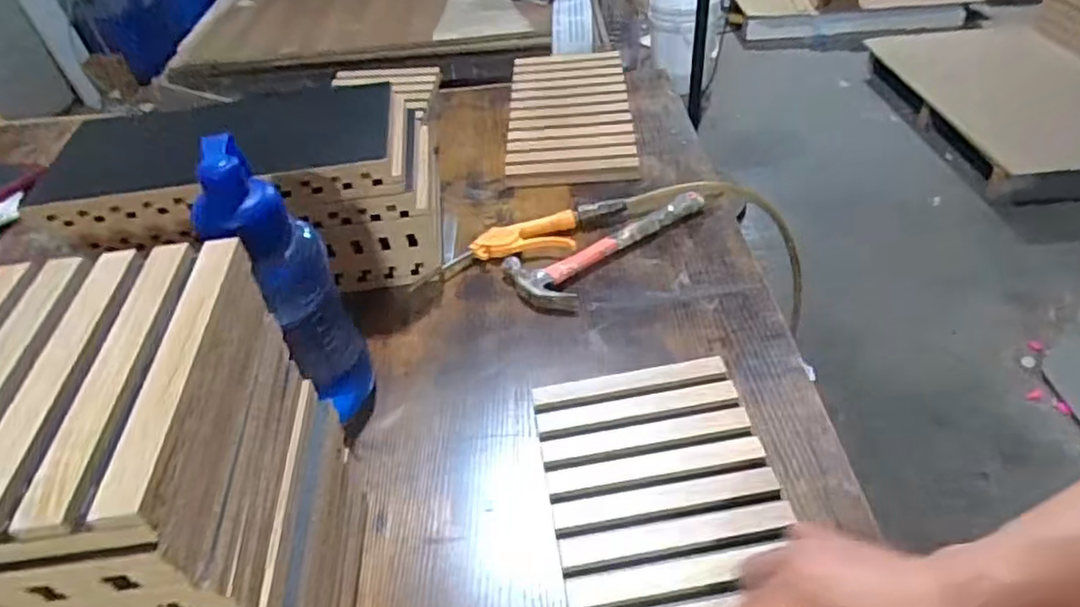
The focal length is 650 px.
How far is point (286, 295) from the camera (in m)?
0.534
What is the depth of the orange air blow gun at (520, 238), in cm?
79.1
